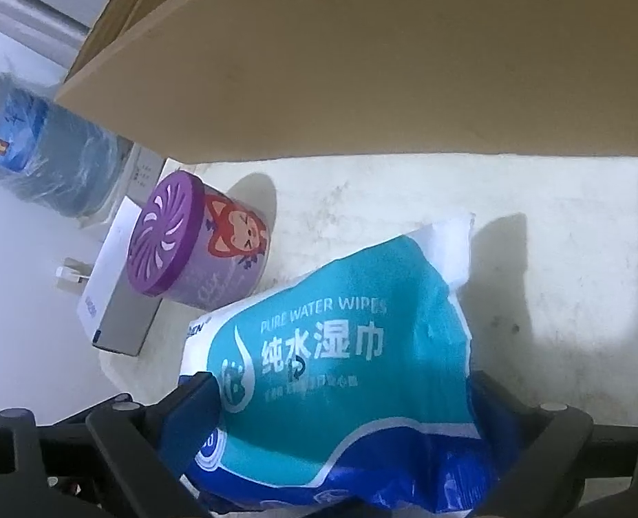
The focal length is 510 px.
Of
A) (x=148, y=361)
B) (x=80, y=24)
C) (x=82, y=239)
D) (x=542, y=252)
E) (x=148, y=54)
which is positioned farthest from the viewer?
(x=82, y=239)

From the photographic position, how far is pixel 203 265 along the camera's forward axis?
247 millimetres

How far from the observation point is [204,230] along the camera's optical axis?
24.5 centimetres

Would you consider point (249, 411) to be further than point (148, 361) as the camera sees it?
No

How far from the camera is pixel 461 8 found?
0.106 m

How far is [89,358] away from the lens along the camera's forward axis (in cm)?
132.1

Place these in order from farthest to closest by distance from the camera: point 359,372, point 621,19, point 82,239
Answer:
point 82,239
point 359,372
point 621,19

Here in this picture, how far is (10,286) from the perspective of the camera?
3.743ft

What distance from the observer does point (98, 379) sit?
1.342m

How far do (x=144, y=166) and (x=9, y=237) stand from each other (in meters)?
0.398

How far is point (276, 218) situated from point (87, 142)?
0.959 metres

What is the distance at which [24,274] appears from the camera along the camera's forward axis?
116.2cm

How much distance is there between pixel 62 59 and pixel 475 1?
3.245ft

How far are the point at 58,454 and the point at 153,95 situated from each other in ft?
0.652

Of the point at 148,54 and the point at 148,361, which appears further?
the point at 148,361

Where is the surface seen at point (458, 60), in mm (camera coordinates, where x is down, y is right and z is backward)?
(-54, 37, -129)

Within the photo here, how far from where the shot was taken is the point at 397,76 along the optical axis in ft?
0.494

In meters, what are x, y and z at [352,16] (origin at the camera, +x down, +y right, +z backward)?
(-0.064, 0.008, -0.125)

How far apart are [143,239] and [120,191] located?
923 mm

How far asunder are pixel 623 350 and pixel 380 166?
0.136m

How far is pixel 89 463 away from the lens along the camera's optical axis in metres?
0.079

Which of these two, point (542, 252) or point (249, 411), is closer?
point (249, 411)

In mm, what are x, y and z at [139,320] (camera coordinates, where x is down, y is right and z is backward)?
(42, -123, -338)
